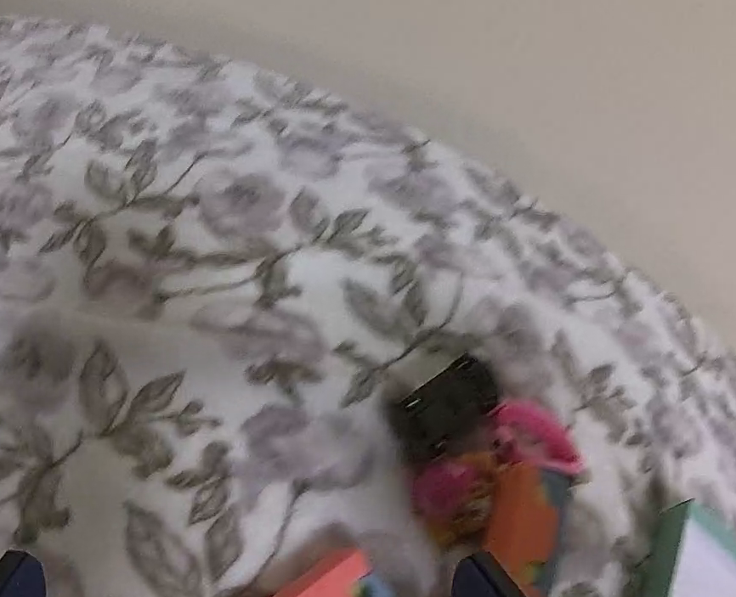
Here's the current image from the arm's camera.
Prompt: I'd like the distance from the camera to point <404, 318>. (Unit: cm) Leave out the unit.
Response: 32.6

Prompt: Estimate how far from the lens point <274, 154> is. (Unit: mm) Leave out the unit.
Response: 399

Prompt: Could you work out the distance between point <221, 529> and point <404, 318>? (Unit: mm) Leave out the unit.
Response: 170

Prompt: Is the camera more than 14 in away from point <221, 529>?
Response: no

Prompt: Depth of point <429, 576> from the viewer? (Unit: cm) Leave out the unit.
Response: 23.1

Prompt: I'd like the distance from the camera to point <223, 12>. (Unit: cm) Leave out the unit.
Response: 47.5

